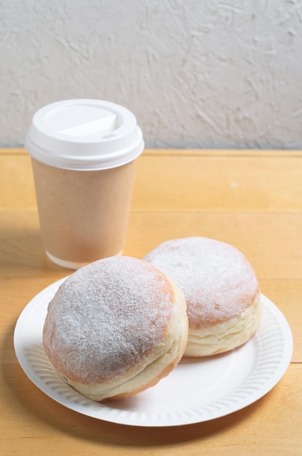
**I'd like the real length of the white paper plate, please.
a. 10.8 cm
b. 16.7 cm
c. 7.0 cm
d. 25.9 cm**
b. 16.7 cm

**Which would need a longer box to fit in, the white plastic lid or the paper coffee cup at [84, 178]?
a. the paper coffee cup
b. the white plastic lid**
a. the paper coffee cup

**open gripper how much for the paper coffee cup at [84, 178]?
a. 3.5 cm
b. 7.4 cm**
b. 7.4 cm

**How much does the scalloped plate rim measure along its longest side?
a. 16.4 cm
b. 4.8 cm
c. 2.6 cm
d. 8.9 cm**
a. 16.4 cm

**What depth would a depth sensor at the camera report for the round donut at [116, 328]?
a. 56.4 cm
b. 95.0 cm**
a. 56.4 cm

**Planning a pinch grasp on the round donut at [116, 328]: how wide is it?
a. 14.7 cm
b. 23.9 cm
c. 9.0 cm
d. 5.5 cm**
c. 9.0 cm

